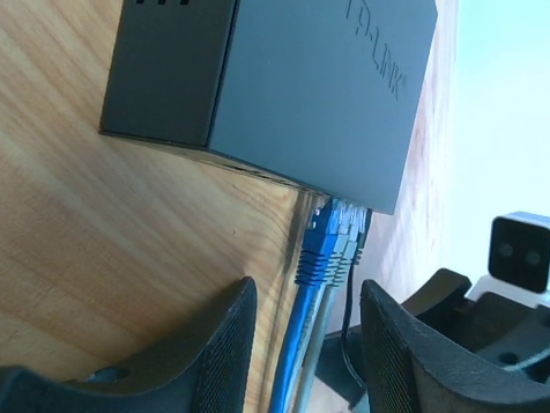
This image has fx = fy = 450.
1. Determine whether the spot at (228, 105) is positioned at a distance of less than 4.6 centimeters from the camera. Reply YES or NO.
NO
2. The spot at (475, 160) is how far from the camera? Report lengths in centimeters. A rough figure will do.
The depth is 57 centimeters.
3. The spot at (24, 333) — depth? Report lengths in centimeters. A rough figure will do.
Looks like 8 centimeters.
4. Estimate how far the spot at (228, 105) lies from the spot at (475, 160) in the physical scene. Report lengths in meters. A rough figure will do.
I'd say 0.56 meters.
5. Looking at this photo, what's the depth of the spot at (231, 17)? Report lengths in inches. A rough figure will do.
It's about 3 inches away.
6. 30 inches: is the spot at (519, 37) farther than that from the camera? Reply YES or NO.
NO
